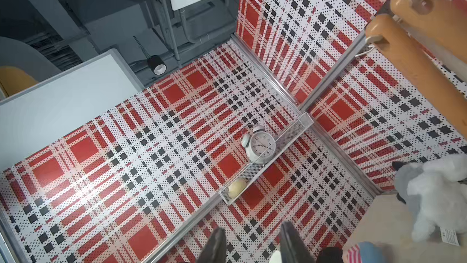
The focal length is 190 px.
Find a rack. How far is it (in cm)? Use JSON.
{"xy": [251, 170], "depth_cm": 69.0}
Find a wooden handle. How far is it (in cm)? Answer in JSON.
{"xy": [397, 47], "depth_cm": 15.6}
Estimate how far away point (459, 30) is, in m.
0.129
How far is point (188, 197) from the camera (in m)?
0.684
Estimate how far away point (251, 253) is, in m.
0.662
